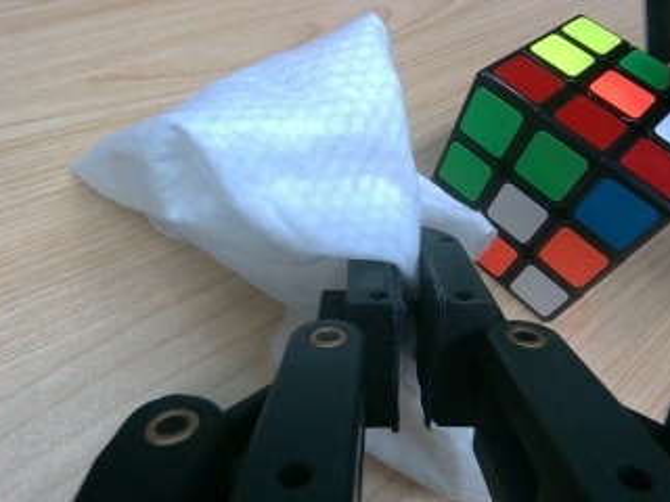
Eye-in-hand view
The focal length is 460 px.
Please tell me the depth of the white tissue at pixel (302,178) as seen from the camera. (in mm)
~78 mm
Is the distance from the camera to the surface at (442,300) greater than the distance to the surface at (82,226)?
no
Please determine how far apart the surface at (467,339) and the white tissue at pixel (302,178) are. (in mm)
~38 mm
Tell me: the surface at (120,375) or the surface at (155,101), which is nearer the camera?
the surface at (120,375)
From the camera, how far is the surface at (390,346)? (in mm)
~73 mm
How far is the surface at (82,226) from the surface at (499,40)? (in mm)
~206 mm
